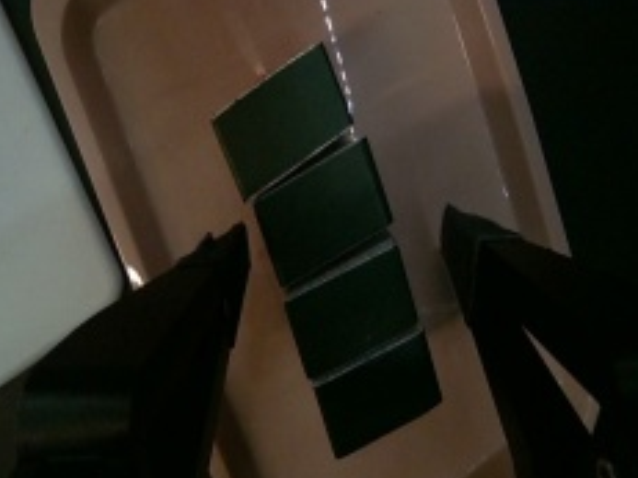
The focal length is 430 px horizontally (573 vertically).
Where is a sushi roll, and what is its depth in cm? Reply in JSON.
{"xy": [330, 208], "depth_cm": 12.6}
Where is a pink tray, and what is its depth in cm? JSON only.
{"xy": [136, 1], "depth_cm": 16.1}
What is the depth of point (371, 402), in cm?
13.0
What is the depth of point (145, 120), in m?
0.164
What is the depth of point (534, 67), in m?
0.172
